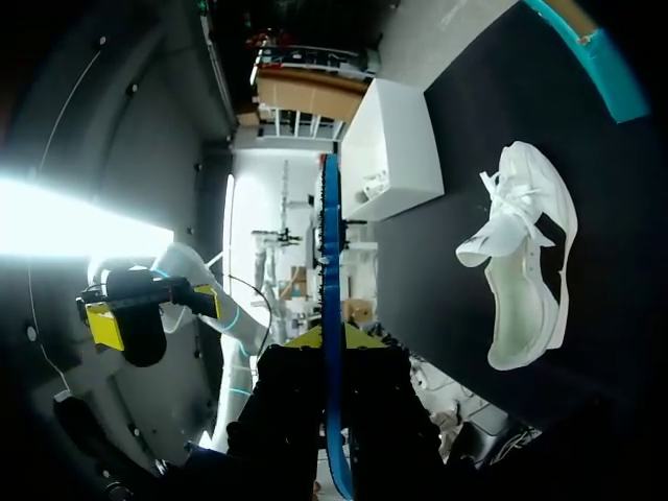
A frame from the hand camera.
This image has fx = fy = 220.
- the point at (471,201) distance to camera: 36 centimeters.
- the point at (185,193) depth from viewpoint: 369 centimeters.
- camera depth of the point at (314,314): 460 centimeters.
